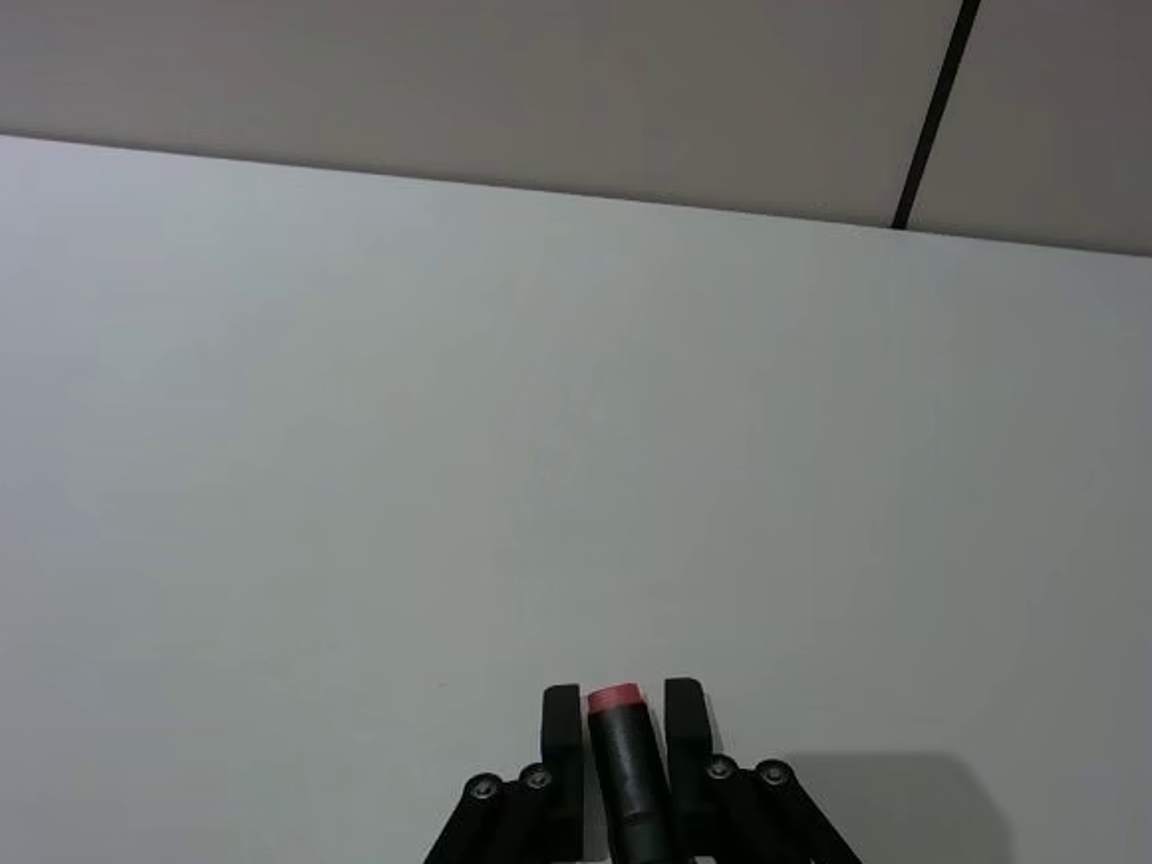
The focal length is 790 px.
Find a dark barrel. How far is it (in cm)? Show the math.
Location: (628, 777)
Opposite edges: (600, 783), (662, 772)
Span in pixels = sqrt((662 - 600)^2 + (783 - 772)^2) = 63 px
Actual span ≈ 1.2 cm
Depth = focal length * actual span / span in pixels = 790 * 1.2 / 63 = 15.0 cm
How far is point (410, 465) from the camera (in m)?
0.225
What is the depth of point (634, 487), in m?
0.221
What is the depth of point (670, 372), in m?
0.241
